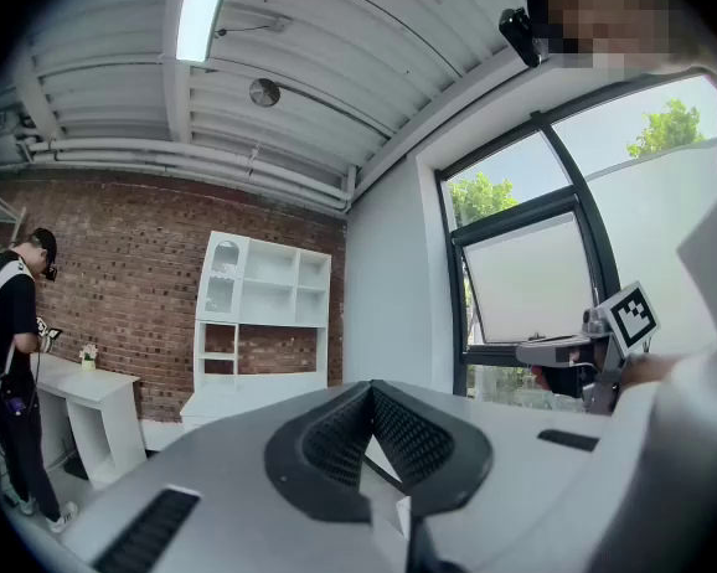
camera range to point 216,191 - 1.45 m
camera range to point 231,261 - 1.23 m
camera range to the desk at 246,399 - 1.01 m
